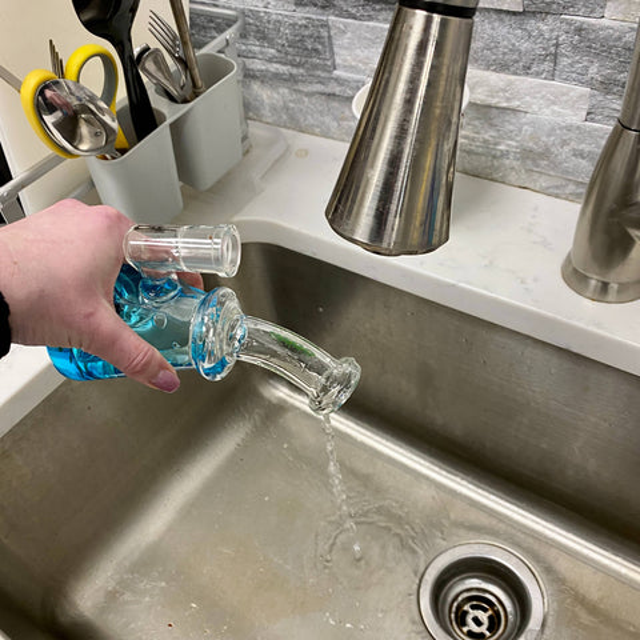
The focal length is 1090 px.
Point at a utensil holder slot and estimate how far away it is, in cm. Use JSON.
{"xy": [207, 124], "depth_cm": 89.6}
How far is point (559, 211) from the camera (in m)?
0.908
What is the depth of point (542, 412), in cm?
90.2
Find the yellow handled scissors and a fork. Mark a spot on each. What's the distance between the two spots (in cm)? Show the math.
Yellow handled scissors: at (74, 76), depth ≈ 80.3 cm
Fork: at (170, 43), depth ≈ 86.3 cm
Gap across the image ≈ 7.4 cm
Depth gap = 86.3 − 80.3 = 6.0 cm
Distance = √(gap across the image² + depth gap²) = √(7.4² + 6.0²) = 9.5 cm
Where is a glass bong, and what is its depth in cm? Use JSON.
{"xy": [206, 318], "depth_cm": 71.3}
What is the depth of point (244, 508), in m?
0.979
